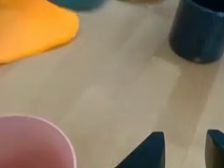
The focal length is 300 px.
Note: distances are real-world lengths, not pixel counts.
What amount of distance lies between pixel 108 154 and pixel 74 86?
0.10 meters

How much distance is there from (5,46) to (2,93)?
7.2 centimetres

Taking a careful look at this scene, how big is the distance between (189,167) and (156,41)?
220mm

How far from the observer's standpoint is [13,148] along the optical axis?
0.23m

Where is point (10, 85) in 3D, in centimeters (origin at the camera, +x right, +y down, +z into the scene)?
(-11.8, 0.3, 37.7)

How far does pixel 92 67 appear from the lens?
1.364ft

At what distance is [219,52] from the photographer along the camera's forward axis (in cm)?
43.7

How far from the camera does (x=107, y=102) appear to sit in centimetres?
37.3

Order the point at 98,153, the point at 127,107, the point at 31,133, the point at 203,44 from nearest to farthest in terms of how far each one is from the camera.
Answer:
1. the point at 31,133
2. the point at 98,153
3. the point at 127,107
4. the point at 203,44

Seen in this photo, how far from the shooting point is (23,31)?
17.01 inches

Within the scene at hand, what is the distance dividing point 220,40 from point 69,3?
250 millimetres

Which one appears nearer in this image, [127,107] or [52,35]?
[127,107]

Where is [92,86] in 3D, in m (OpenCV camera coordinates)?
(-0.024, 0.004, 0.390)

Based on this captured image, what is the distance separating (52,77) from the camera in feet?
1.29

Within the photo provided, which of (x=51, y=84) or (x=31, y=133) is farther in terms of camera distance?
(x=51, y=84)

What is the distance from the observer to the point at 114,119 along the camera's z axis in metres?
0.36

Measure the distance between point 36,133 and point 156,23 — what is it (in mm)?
344

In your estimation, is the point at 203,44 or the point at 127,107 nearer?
the point at 127,107

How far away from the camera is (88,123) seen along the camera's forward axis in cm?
34.9

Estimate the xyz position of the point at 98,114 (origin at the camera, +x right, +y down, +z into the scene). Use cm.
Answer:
(-1.4, 3.5, 36.0)

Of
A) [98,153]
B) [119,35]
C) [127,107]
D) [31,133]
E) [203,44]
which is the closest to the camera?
[31,133]

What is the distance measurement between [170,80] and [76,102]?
133mm

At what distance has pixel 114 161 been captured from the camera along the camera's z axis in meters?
0.32
